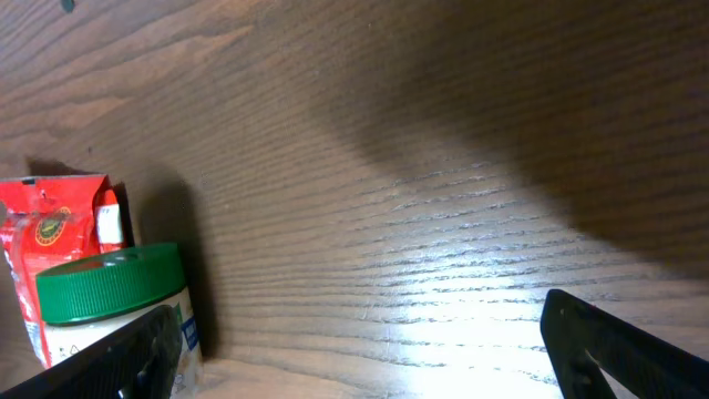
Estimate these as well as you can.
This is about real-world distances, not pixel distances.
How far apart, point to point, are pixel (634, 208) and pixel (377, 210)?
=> Around 88 millimetres, point to point.
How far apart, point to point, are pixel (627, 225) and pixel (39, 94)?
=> Around 363 millimetres, point to point.
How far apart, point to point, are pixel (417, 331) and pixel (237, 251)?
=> Around 103 millimetres, point to point.
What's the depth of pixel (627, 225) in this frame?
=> It's 114 millimetres away.
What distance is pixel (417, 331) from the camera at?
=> Pixel (417, 331) sits about 154 millimetres away.
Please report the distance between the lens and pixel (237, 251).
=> Its depth is about 195 millimetres.
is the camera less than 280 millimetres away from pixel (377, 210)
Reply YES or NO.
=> YES.
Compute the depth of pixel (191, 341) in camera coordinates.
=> 198 millimetres from the camera.
